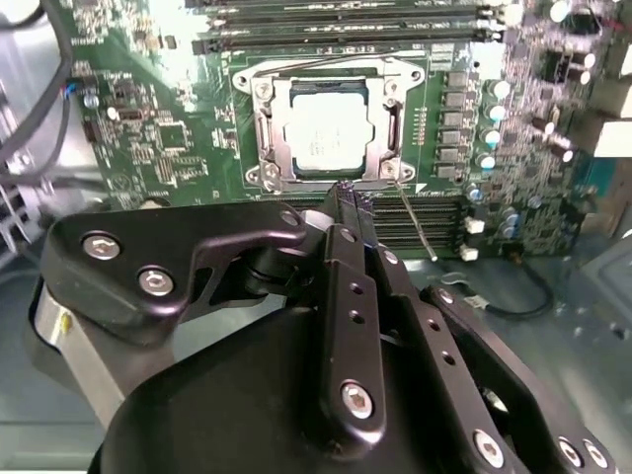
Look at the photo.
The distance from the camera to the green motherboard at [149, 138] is 23.2 centimetres.
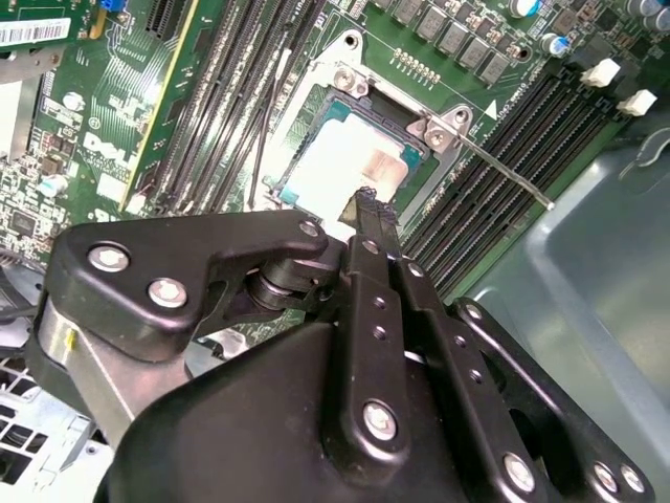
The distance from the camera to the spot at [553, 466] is 8.7 centimetres.
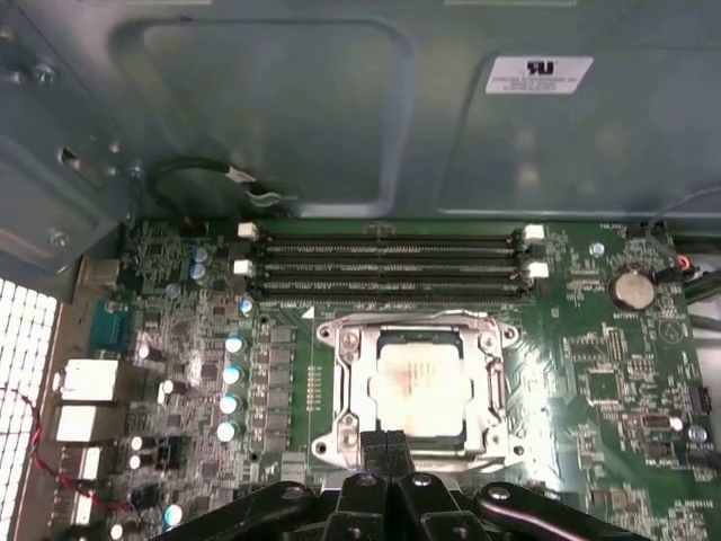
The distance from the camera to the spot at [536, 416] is 21.7 centimetres.
